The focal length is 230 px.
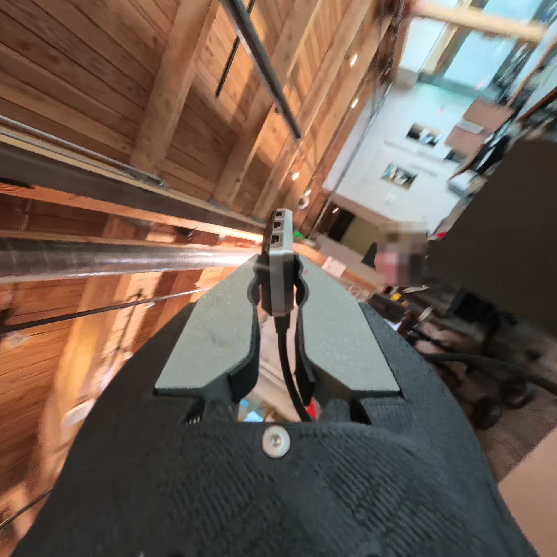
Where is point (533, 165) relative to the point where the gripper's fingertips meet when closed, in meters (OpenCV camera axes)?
(0.464, -0.191, 0.271)

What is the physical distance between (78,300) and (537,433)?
3688 mm

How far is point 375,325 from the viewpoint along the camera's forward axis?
0.277 feet

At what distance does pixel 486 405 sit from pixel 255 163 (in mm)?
3883

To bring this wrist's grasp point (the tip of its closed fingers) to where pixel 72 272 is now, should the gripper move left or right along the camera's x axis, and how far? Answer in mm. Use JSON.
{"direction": "left", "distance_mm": 1178}

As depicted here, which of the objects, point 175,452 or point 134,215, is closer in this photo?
point 175,452

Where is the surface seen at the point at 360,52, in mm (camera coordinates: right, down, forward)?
(1624, -4474, 4630)

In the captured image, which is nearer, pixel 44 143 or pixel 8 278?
pixel 8 278

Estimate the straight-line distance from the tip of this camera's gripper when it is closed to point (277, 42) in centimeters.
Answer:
381.9

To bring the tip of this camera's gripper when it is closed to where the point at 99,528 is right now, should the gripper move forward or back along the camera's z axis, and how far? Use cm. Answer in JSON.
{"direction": "back", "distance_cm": 11.4}

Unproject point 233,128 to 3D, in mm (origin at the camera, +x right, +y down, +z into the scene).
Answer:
(-555, -1867, 2911)

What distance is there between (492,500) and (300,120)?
4785 mm

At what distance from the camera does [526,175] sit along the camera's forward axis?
0.430 meters

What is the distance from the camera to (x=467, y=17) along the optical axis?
4.061 meters

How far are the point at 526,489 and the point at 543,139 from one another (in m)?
0.754

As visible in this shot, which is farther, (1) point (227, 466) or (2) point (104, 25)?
(2) point (104, 25)

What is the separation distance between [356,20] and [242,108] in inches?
102.89

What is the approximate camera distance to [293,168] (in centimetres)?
495.0

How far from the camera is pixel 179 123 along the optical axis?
7.416ft

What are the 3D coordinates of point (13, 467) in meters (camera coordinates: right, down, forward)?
(-3.104, 2.208, 2.734)

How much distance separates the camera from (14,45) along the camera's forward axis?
1.242 m

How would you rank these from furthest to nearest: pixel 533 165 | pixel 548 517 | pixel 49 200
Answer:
1. pixel 49 200
2. pixel 548 517
3. pixel 533 165

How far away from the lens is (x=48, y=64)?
1378mm

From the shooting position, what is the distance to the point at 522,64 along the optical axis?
401.2cm

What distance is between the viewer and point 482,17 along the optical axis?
398.7cm

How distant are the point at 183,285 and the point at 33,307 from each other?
5.340 ft

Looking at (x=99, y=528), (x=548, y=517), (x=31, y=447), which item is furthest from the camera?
(x=31, y=447)
